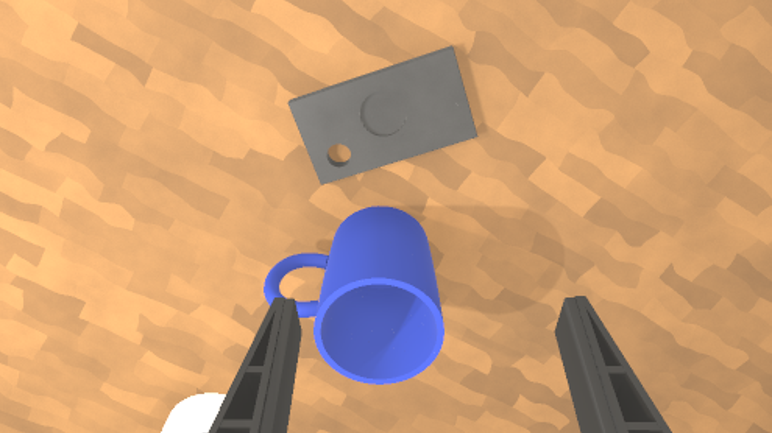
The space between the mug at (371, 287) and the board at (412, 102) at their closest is 30 mm.
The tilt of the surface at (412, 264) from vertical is 1 degree.
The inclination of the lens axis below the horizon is 64 degrees.
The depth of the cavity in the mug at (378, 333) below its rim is 96 mm.
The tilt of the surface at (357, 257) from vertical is 1 degree.
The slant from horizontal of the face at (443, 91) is 0 degrees.
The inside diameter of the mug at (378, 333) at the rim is 68 mm.
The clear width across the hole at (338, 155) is 17 mm.
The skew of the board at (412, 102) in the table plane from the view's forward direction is 72 degrees.
